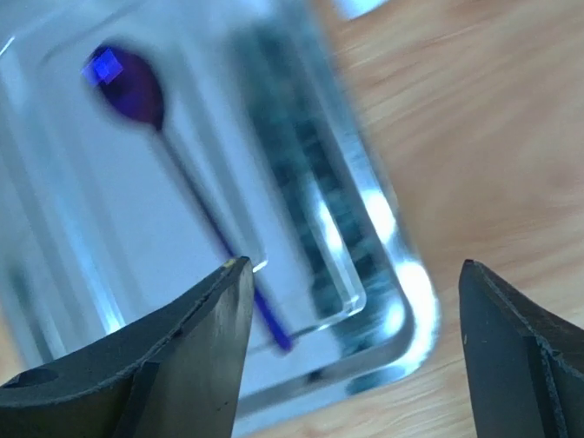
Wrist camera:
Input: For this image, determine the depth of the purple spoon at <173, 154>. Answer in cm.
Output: I'd estimate 35.3 cm.
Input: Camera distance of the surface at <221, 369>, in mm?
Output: About 120 mm.
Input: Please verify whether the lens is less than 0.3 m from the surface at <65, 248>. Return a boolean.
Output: false
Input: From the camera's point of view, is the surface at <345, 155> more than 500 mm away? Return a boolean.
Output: false
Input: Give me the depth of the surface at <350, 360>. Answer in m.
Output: 0.322 m.
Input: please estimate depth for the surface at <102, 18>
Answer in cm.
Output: Roughly 36.0 cm.
